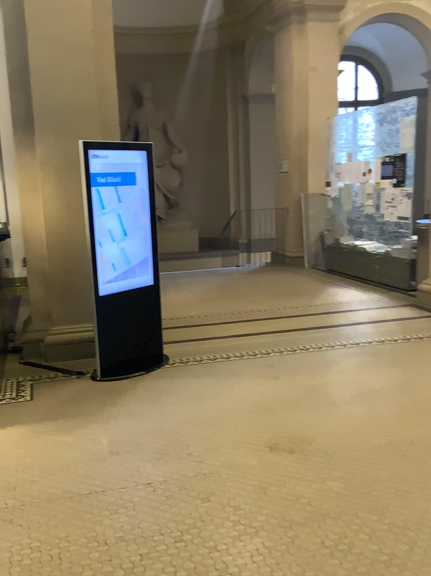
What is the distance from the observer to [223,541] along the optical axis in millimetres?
2609

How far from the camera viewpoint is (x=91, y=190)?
459cm

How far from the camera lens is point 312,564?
2431mm

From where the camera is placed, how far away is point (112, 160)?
15.8 feet

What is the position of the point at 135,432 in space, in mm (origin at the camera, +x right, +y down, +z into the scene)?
(-489, 881, 3789)

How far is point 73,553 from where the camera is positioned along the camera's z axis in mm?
2548

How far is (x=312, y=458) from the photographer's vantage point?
3.35 metres

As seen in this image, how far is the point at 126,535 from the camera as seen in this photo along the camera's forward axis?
2670mm

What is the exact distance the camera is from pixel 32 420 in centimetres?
401

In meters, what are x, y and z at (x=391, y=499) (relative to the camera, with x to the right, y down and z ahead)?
(0.82, 0.98, 2.89)

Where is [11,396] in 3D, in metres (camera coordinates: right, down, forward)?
(-1.46, 0.78, 4.44)

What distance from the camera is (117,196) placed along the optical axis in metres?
4.89

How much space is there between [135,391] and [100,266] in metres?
0.98

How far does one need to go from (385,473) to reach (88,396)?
2.18 metres
